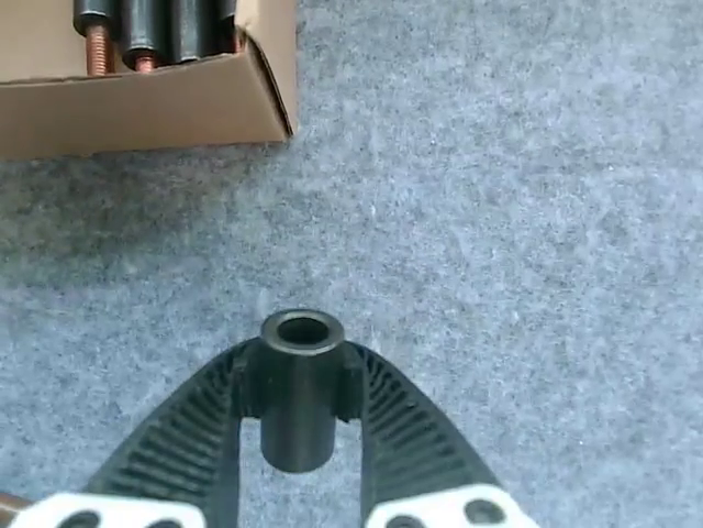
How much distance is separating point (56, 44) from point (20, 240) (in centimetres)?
8.6

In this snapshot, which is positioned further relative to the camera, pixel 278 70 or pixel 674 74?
pixel 674 74

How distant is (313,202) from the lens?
189mm

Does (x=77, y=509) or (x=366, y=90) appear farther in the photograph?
(x=366, y=90)

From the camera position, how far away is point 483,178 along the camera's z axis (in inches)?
7.29

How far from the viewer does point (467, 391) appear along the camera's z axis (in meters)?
0.17

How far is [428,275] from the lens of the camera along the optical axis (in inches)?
7.08

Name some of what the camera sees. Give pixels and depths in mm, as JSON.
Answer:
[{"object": "sleeve", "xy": [298, 402], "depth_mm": 112}]

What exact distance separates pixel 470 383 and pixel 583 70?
0.13 m

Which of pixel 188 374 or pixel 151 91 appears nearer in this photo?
pixel 151 91

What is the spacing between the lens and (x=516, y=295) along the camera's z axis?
176mm

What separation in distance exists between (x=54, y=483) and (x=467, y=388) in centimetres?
15.1

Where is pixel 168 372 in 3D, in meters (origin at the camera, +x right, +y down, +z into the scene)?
(-0.070, 0.039, 0.181)

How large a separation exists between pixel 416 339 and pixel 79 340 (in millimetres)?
126

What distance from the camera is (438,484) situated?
8.2cm

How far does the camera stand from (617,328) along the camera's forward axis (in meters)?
0.17

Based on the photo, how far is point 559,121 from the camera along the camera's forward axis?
187mm

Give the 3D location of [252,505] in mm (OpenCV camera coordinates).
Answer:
(-37, 82, 170)
